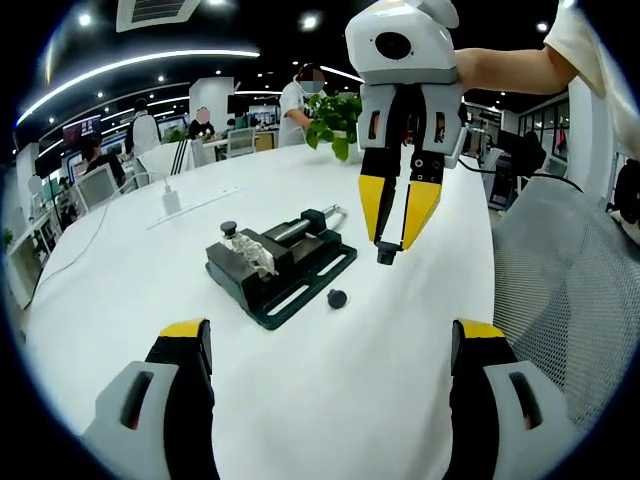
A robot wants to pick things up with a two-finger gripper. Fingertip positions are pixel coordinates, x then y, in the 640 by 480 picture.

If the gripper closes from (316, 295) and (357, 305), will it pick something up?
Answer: Yes

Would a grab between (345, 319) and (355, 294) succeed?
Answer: No

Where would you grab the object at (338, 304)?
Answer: [[320, 290], [354, 313]]

